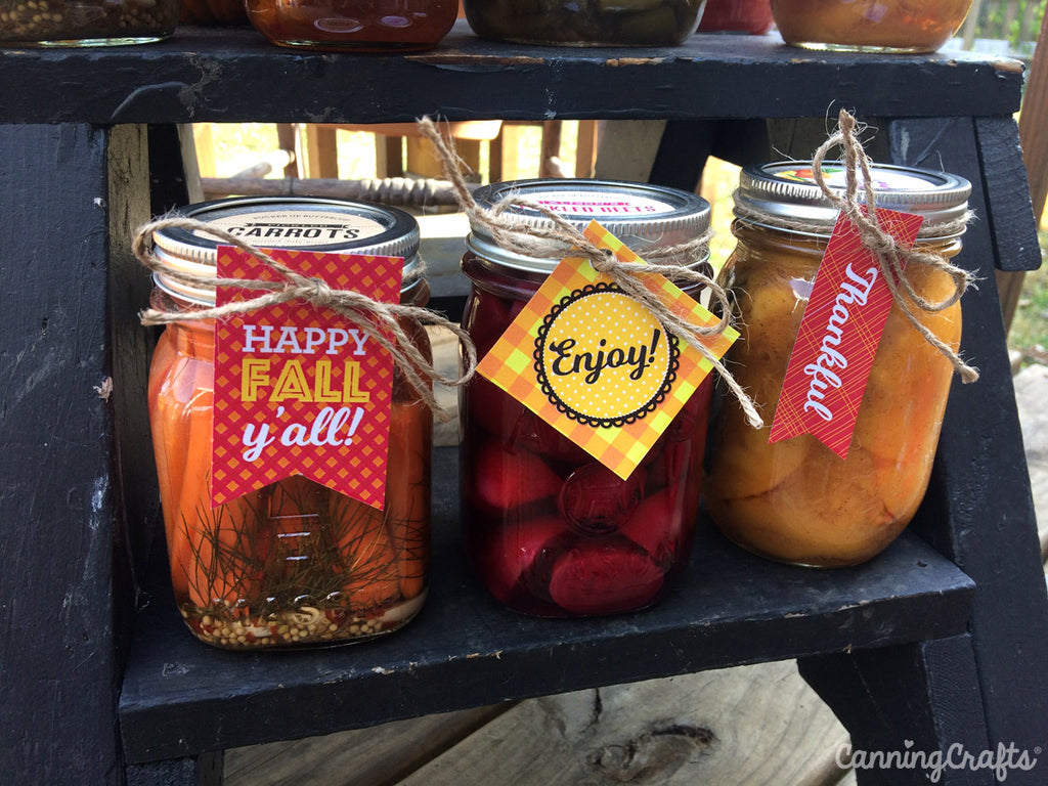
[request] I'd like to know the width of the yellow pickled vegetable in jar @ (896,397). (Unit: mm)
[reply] ~71 mm
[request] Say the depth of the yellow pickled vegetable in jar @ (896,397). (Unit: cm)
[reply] ~45.1 cm
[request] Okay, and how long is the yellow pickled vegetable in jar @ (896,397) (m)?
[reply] ~0.127 m
